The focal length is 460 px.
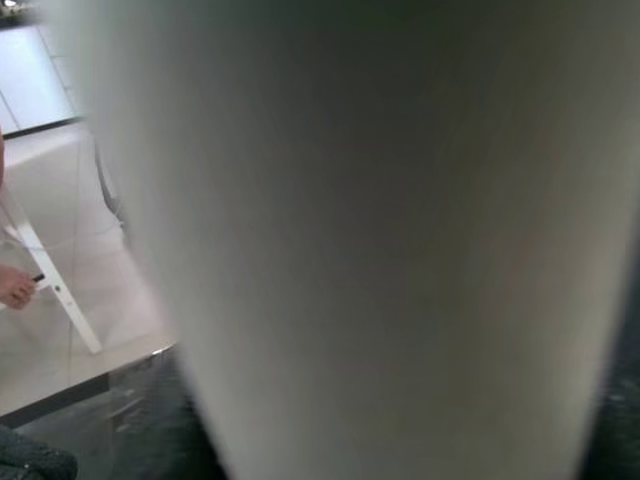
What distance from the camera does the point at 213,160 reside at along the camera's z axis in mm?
45

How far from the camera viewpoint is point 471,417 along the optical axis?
0.202 ft

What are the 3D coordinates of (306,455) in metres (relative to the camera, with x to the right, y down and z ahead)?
(-0.002, 0.030, 0.066)

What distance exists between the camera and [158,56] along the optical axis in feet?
0.135

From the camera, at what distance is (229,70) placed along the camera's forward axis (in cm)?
4.0

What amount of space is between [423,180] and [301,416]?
0.116 ft

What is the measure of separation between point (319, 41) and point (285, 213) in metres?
0.017

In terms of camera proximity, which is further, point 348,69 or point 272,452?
point 272,452

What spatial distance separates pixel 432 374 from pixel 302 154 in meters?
0.032

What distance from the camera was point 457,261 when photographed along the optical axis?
0.163ft

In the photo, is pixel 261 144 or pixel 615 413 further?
pixel 615 413

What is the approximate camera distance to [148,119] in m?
0.045

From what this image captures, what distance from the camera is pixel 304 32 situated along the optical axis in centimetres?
3.8

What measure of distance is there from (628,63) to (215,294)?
4.9cm

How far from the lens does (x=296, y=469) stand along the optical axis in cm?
6.9

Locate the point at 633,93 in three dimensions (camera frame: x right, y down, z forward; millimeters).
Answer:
(32, -15, 45)

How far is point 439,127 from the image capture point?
0.138 feet

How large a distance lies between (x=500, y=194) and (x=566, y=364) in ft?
0.098

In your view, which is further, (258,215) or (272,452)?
(272,452)

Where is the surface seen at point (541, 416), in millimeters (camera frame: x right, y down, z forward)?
(31, 25, 64)

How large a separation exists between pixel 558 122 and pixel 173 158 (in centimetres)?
3.8
